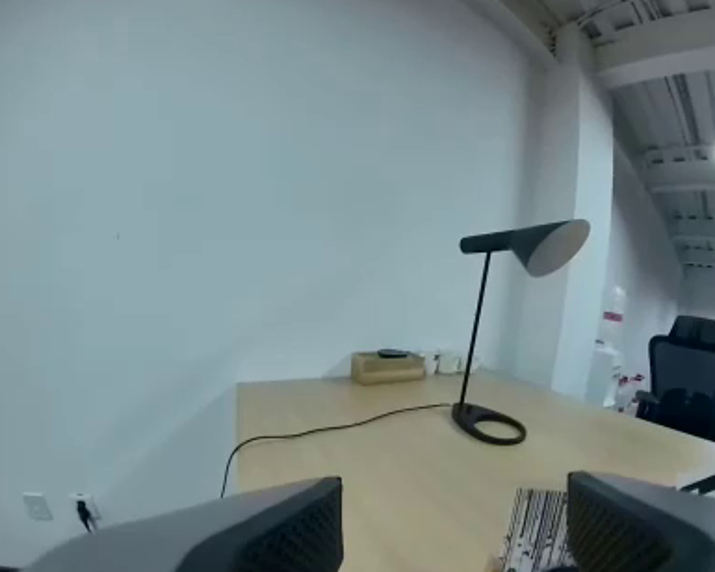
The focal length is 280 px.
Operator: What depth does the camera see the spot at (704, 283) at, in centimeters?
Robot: approx. 234.9 cm
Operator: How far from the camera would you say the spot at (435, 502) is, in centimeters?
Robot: approx. 31.5 cm
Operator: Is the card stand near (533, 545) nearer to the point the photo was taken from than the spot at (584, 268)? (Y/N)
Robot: Y
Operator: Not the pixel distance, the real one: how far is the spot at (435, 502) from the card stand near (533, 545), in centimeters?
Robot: approx. 19.2 cm
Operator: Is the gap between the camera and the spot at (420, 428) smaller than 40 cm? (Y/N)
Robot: N
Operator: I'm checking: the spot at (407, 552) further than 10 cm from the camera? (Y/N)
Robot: Y
